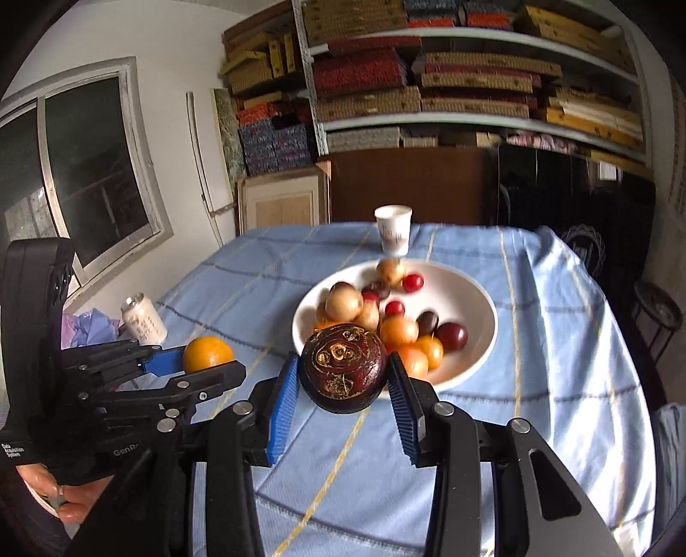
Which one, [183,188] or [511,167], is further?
[183,188]

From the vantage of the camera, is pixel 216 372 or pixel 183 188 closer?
pixel 216 372

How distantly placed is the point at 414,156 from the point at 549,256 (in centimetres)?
93.7

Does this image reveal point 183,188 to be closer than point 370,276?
No

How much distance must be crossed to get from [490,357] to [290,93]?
6.270 ft

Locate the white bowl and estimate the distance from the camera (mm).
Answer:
[480,309], 311 mm

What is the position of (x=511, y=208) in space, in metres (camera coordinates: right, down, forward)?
(0.749, -0.375, 0.975)

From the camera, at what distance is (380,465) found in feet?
0.653

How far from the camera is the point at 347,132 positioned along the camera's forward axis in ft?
4.012

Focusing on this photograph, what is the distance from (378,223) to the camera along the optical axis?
1.630ft

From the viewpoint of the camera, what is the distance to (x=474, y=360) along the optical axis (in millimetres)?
242

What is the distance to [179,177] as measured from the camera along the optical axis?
1.184m

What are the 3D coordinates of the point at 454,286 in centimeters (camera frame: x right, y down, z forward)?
(16.0, -0.8, 36.4)

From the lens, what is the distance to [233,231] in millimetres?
1636

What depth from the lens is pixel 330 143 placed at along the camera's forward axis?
4.216 feet

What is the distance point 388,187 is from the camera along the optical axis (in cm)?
125.6

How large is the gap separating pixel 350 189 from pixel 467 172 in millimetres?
610

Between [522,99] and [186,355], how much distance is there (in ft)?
4.900
